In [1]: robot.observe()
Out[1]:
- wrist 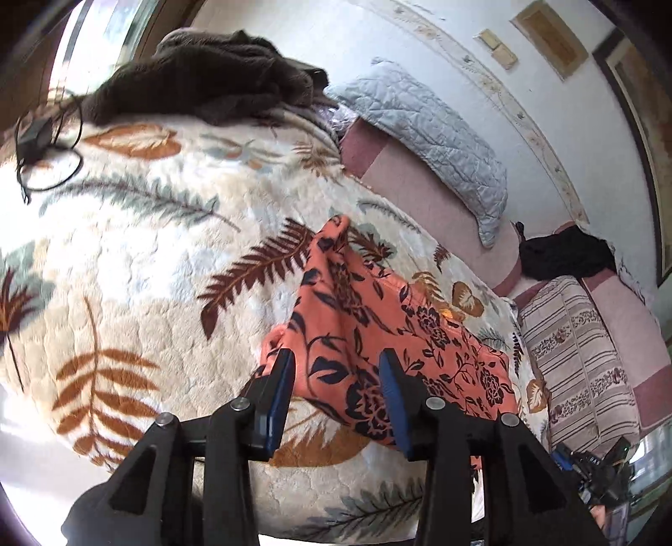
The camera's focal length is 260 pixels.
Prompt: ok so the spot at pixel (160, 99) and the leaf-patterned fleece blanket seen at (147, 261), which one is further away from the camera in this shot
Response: Looks like the spot at pixel (160, 99).

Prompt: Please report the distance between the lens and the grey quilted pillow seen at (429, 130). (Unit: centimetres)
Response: Close to 51.7 cm.

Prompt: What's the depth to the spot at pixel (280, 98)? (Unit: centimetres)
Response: That's 49.3 cm.

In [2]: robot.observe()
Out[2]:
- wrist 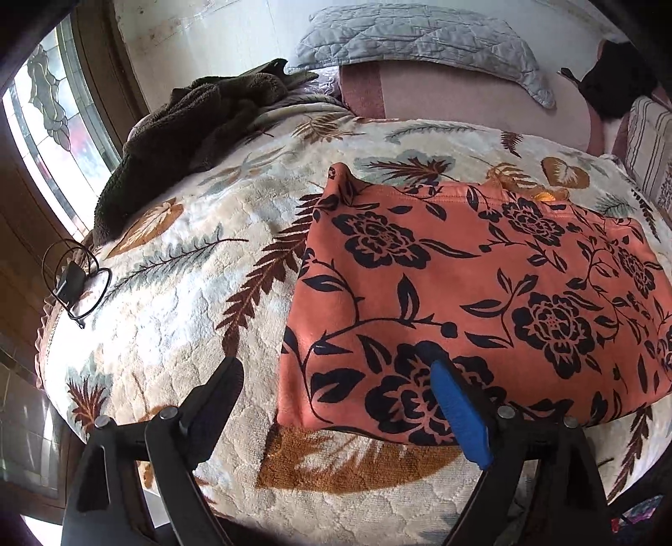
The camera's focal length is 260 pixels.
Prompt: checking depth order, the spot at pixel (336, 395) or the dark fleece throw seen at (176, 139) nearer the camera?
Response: Pretty sure it's the spot at pixel (336, 395).

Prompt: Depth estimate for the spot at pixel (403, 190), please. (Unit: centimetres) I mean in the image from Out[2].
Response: It's 25.0 cm away.

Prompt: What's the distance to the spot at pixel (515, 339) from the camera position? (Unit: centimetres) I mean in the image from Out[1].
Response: The camera is 65.8 cm from the spot at pixel (515, 339).

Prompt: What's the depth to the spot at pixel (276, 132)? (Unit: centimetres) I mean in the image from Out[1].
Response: Roughly 47.7 cm from the viewpoint.

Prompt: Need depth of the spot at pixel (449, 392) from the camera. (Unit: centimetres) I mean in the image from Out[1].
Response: Around 28.8 cm.

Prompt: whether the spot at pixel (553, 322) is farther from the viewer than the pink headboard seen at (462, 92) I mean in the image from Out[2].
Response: No

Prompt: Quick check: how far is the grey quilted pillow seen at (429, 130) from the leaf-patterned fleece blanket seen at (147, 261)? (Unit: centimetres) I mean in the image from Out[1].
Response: Approximately 63.3 cm.

